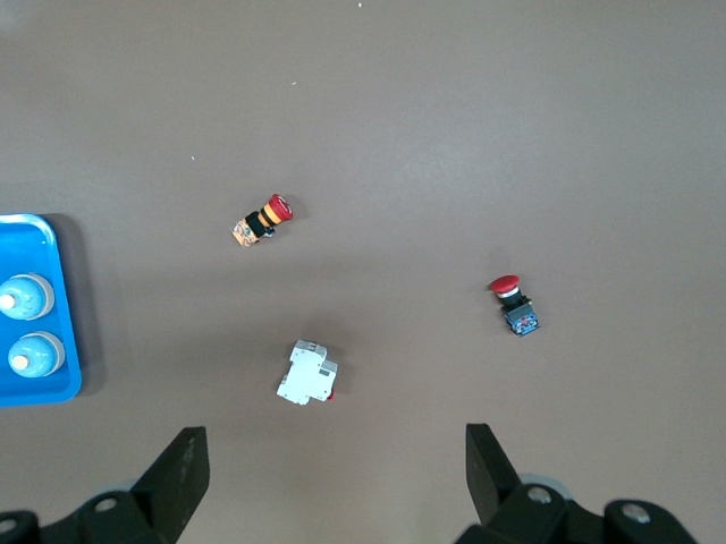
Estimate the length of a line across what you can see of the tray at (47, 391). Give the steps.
Real span ≈ 26.2 cm
Opposite edges: (41, 217), (41, 404)
Span in pixels = 404 - 217 = 187 px
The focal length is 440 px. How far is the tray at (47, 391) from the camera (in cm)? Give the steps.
Depth = focal length × real span / span in pixels = 440 × 26.2 / 187 = 61.6 cm
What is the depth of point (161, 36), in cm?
56.2
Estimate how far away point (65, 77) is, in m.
0.57
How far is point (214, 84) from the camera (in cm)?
57.0
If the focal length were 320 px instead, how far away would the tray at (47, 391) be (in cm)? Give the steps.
Depth = focal length × real span / span in pixels = 320 × 26.2 / 187 = 44.8 cm
